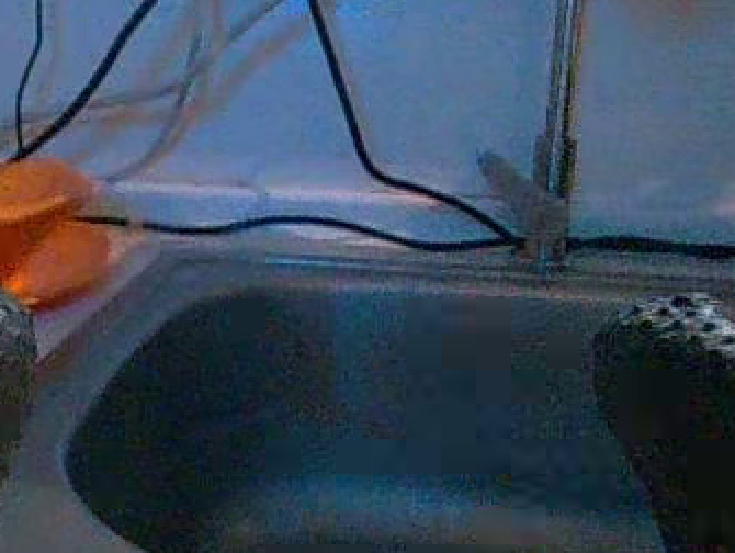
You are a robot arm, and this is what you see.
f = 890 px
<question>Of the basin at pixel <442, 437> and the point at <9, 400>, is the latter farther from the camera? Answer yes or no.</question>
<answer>no</answer>
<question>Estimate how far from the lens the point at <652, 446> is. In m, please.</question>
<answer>approximately 0.097 m</answer>
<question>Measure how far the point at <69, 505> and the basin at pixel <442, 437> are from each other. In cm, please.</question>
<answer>approximately 36.2 cm</answer>
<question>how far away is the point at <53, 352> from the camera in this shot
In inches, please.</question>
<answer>approximately 16.9 in</answer>
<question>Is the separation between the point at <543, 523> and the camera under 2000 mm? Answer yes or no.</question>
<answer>yes</answer>
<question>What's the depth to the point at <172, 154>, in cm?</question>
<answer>approximately 67.9 cm</answer>
